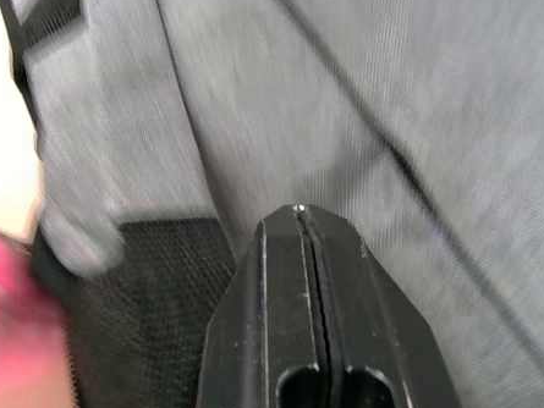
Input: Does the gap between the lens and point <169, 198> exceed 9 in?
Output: No.
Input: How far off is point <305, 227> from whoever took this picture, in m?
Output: 0.080 m.
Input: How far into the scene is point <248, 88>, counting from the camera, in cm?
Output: 11.5 cm.
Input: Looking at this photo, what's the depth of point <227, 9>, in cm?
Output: 12.4 cm.
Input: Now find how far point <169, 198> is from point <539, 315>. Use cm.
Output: 7.2 cm.
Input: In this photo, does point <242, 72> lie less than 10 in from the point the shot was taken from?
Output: Yes.
